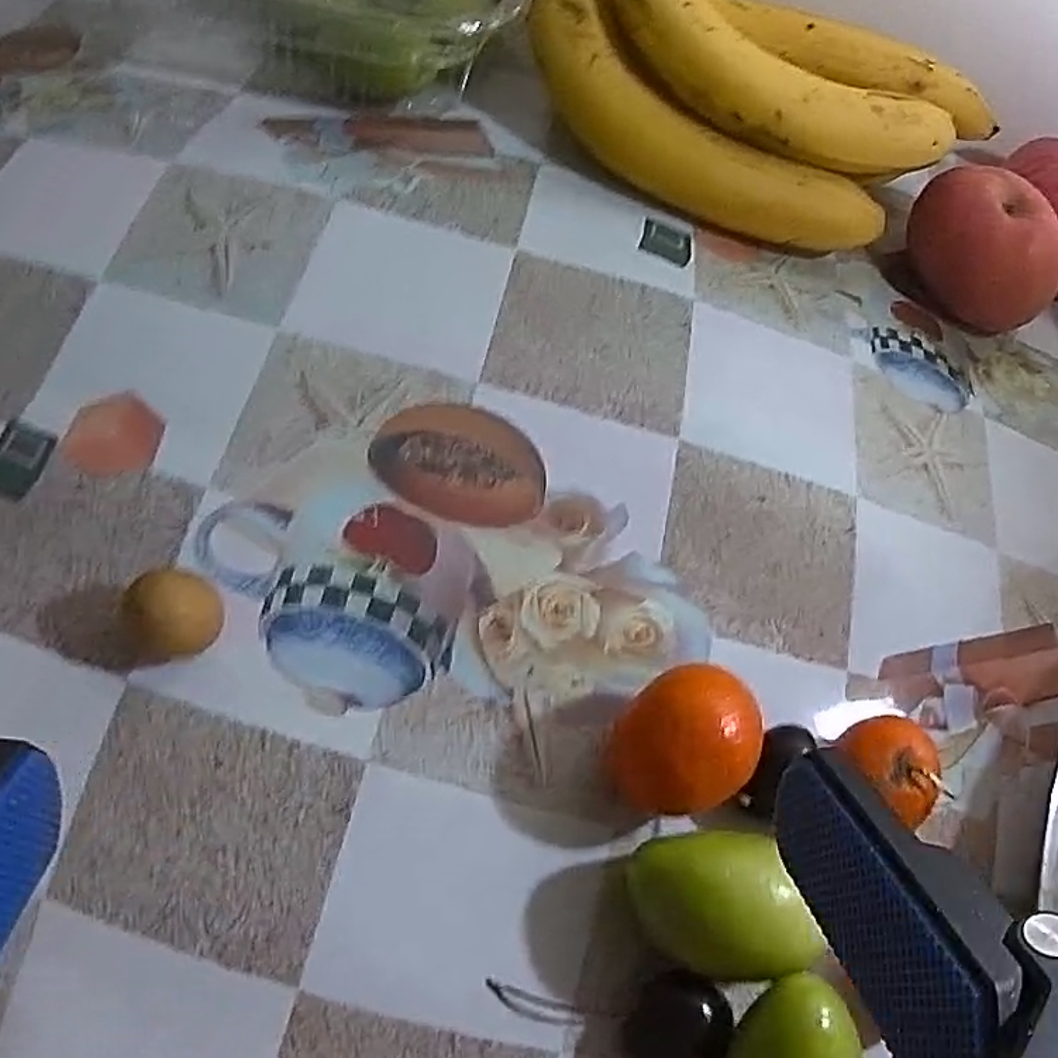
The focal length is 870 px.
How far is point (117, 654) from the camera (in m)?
0.22
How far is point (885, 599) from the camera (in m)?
0.25
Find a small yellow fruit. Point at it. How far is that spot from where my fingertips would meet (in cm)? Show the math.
Where the fingertips would meet: at (409, 719), depth ≈ 13.1 cm
Small yellow fruit: at (172, 610), depth ≈ 20.8 cm
Ahead = object depth - fingertip depth = 20.8 - 13.1 = 7.7 cm
Right of the fingertips ≈ -5.9 cm
Down from the fingertips ≈ -0.6 cm
Distance = sqrt(ahead^2 + right^2 + down^2) = sqrt(7.7^2 + (-5.9)^2 + (-0.6)^2) = 9.7 cm
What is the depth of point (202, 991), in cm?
18.3
